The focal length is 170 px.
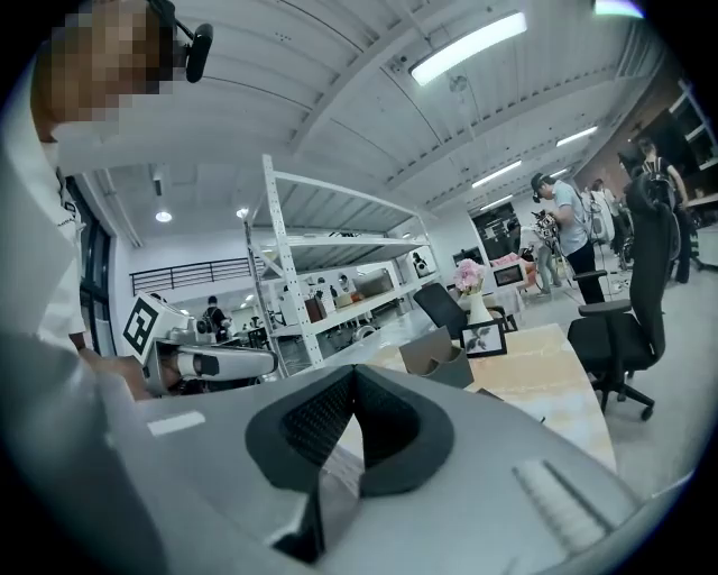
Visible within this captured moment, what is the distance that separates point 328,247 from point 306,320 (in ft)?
1.725

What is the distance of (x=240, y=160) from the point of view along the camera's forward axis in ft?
4.971

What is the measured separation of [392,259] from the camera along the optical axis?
2.538m

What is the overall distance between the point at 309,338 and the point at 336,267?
1.119 m

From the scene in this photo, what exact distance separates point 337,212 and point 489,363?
1.522 m

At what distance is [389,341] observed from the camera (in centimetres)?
130.2

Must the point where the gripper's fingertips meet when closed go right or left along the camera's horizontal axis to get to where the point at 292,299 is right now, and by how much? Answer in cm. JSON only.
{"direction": "left", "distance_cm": 26.4}

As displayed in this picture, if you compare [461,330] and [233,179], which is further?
[233,179]

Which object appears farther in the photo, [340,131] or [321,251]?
[340,131]

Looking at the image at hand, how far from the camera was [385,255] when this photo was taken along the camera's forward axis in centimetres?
200.7

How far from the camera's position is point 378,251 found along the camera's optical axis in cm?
162.3

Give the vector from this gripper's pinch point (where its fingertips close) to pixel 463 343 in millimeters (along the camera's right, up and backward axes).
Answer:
(385, -160, -412)

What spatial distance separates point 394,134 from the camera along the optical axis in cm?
182.7

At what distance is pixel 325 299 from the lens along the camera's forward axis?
3.892ft

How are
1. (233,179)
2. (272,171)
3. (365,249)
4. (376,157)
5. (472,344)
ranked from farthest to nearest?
(376,157), (233,179), (365,249), (272,171), (472,344)

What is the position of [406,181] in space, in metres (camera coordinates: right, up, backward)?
(0.909, 1.807, -2.715)

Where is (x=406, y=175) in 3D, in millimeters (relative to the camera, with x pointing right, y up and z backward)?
(898, 1884, -2653)

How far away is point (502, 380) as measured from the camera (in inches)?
12.69

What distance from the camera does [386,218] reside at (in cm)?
197.9

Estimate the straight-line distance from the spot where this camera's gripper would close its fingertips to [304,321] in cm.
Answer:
64.3

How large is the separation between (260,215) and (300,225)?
16.67 inches

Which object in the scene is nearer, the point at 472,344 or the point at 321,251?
the point at 472,344

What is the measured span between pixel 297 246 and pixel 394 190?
2.860m

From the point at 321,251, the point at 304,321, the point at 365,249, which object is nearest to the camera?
the point at 304,321

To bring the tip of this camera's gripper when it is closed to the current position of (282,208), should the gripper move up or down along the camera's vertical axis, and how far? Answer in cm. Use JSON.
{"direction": "up", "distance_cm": 60.2}

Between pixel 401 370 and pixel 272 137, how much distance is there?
7.719 ft

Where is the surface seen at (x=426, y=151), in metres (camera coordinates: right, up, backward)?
(1.168, 2.160, -2.268)
